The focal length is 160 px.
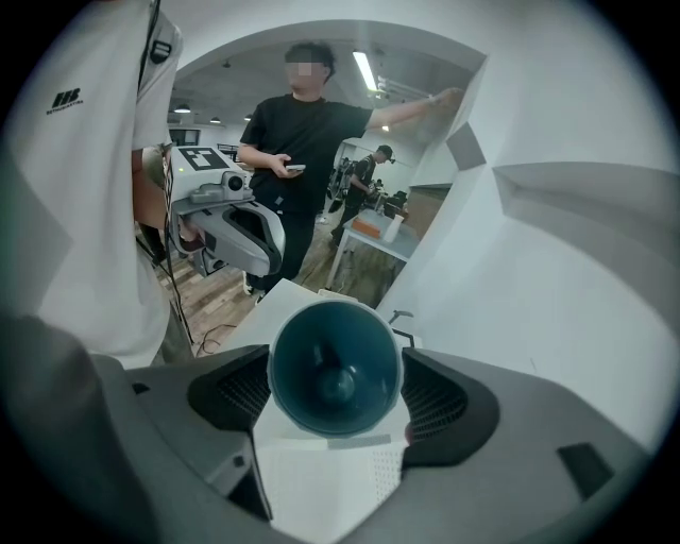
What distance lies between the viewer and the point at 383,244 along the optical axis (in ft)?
4.398

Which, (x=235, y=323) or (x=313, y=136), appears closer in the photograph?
(x=313, y=136)

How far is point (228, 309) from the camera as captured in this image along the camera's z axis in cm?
113.9

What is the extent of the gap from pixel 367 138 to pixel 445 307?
620.0 cm

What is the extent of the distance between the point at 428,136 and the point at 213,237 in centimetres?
616.0

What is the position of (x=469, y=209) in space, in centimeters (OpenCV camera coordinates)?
(61.5, -28.1, 59.6)

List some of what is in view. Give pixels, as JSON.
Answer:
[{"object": "cup", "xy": [337, 367]}, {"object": "person", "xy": [309, 149]}]

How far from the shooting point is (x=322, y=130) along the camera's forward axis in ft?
2.062

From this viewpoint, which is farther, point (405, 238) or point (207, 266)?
point (405, 238)

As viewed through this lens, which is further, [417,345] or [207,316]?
[207,316]

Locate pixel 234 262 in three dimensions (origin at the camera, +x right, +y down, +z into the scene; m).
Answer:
(-0.094, -0.006, 0.130)

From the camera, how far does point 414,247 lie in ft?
5.191

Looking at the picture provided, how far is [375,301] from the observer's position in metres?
1.974

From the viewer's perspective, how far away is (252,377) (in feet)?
0.213

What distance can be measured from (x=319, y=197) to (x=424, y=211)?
80.85 inches

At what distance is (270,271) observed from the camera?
132 mm

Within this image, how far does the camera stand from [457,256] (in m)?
0.707

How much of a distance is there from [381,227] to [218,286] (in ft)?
5.692
